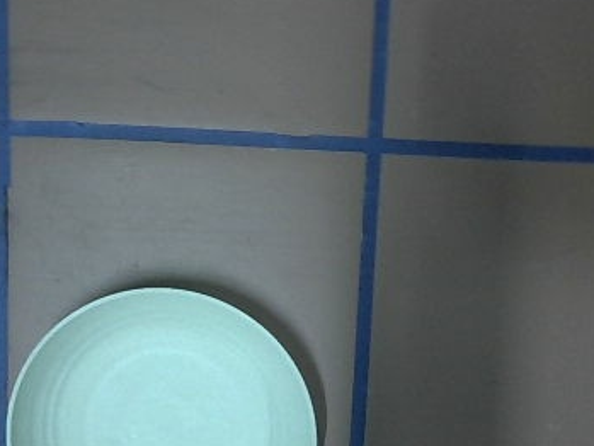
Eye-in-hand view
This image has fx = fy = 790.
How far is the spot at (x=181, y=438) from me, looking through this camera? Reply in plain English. From the lens, the spot at (x=181, y=438) is about 52.3 centimetres away.
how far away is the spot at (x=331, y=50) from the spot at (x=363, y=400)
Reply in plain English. The distance from the spot at (x=363, y=400) to the spot at (x=331, y=50) is 23.1 centimetres.
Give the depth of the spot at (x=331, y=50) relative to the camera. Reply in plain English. The spot at (x=331, y=50) has a depth from the camera of 50.8 centimetres.
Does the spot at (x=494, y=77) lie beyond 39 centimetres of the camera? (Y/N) Y
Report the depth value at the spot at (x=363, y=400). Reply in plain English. From the lens, the spot at (x=363, y=400) is about 52.3 centimetres away.
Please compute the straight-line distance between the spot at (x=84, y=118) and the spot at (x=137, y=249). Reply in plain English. The distance separating the spot at (x=84, y=118) and the spot at (x=137, y=249) is roughly 9.1 centimetres.
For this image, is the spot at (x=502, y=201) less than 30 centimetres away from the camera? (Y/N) N
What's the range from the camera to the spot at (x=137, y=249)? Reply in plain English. The picture puts the spot at (x=137, y=249) at a depth of 51.8 centimetres.
